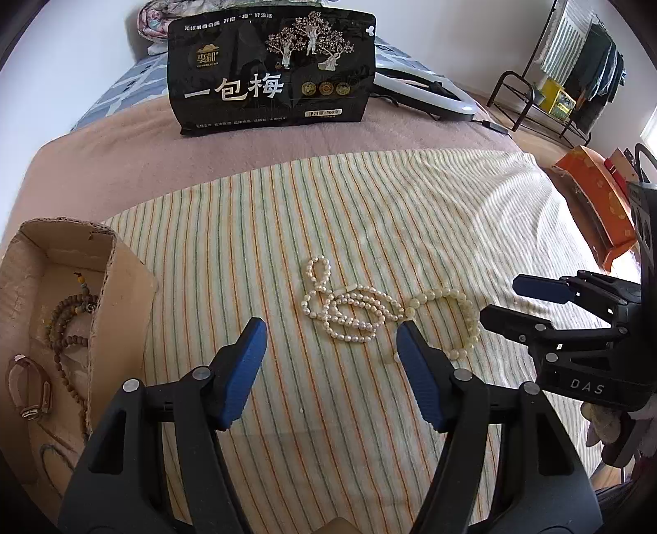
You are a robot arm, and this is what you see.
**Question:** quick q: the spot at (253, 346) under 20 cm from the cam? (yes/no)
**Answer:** Yes.

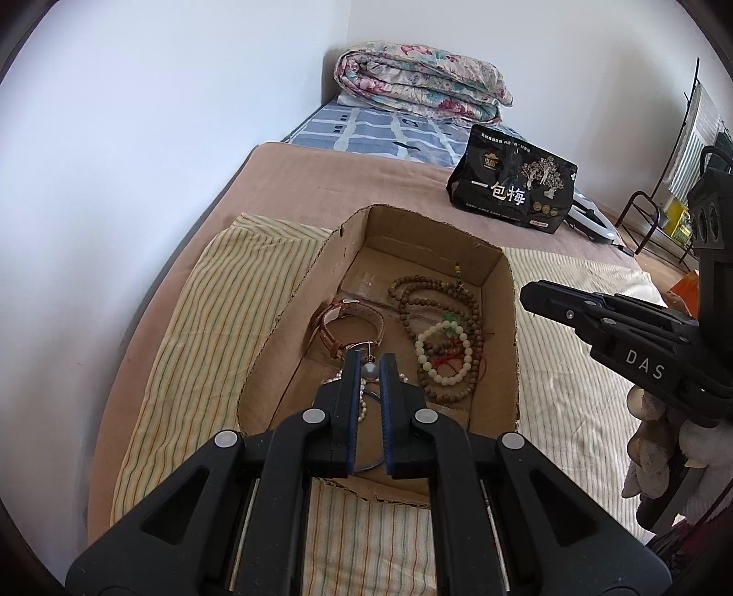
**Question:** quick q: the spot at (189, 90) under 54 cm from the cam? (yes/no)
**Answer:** Yes.

